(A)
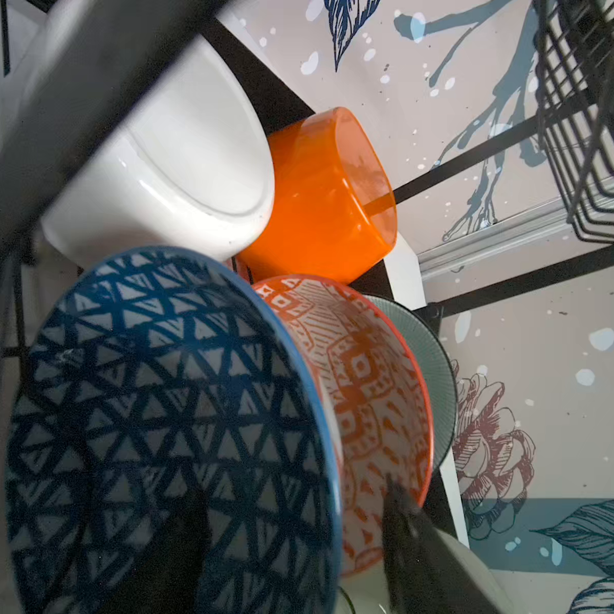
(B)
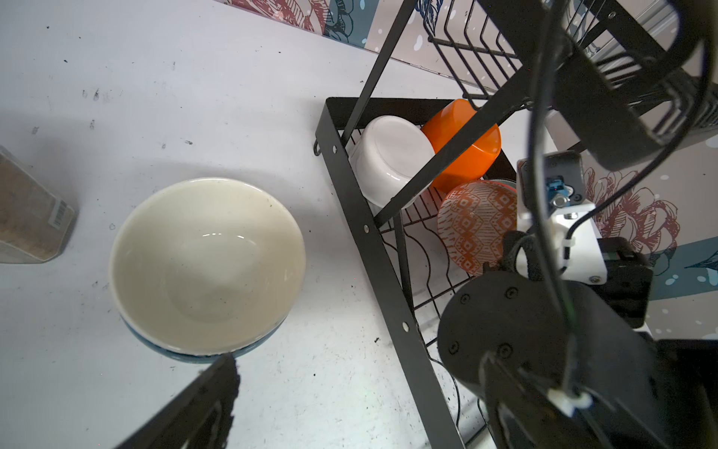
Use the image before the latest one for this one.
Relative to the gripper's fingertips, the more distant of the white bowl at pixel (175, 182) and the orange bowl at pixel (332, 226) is the orange bowl.
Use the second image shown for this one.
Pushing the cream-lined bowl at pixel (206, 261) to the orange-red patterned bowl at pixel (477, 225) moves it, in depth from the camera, farther
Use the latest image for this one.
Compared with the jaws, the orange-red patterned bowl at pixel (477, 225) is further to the right in the image.
